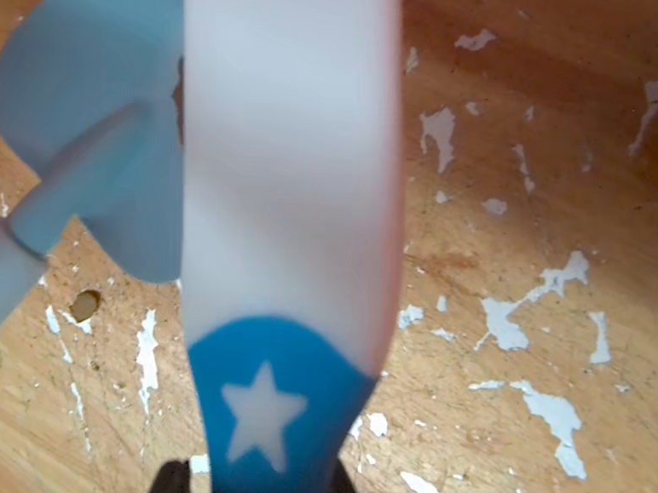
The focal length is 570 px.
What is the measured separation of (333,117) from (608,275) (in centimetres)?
14.8

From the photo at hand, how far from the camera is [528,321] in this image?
195 mm

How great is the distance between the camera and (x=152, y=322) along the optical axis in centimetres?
21.7

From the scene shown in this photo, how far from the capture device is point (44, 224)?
0.421 feet

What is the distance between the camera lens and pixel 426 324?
0.20 metres

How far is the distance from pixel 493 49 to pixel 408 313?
0.277ft

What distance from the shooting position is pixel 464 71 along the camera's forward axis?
18.7 cm

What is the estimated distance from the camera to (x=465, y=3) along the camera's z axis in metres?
0.18

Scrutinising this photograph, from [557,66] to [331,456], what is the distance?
0.15m

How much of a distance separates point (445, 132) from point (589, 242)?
0.173ft

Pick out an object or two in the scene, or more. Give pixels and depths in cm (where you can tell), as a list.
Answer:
- brush (289, 20): 6.8 cm
- blade (90, 57)

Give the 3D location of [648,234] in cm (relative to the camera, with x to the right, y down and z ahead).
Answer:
(9.3, -0.5, 18.6)

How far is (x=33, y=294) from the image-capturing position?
22.5 centimetres

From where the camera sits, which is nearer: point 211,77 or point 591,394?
point 211,77

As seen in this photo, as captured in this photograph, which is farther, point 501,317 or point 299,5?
point 501,317

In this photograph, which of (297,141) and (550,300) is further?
(550,300)

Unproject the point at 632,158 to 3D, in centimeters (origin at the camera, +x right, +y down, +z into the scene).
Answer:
(8.9, -2.6, 18.3)

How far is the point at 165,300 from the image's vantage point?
21.5cm
